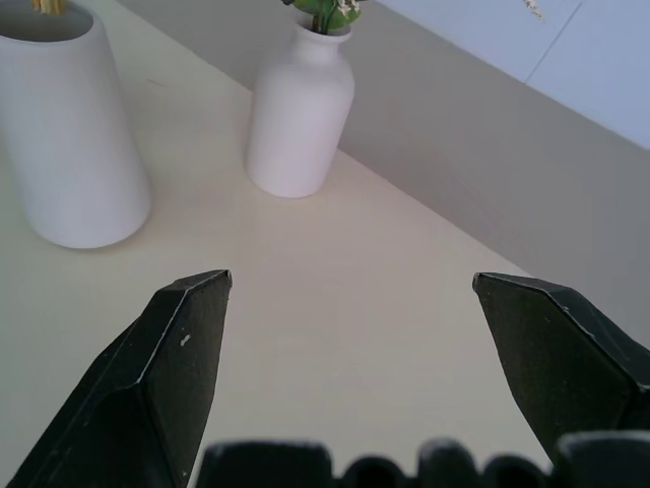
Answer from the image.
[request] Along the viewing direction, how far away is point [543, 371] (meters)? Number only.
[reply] 0.07
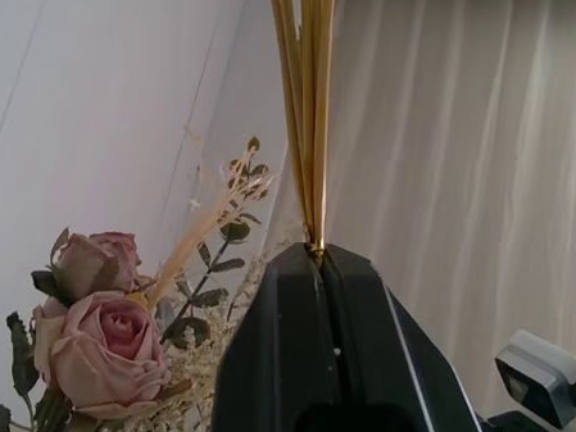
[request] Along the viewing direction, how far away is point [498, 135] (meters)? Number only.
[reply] 1.23
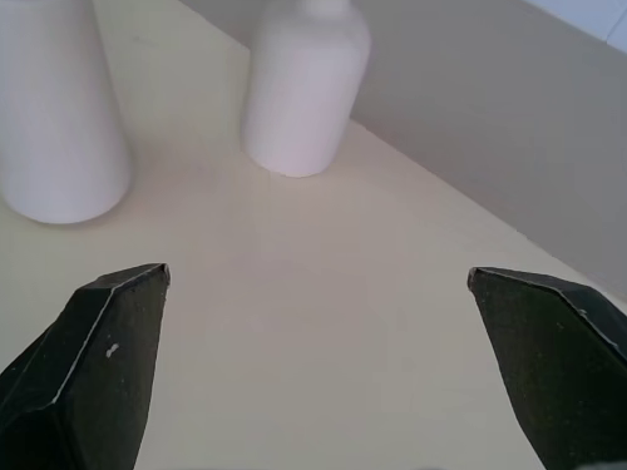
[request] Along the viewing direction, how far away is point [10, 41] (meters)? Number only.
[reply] 0.22
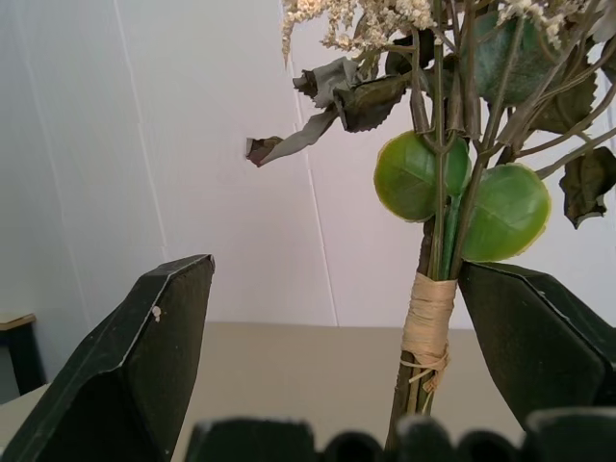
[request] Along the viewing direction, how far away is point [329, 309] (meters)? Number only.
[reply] 0.68
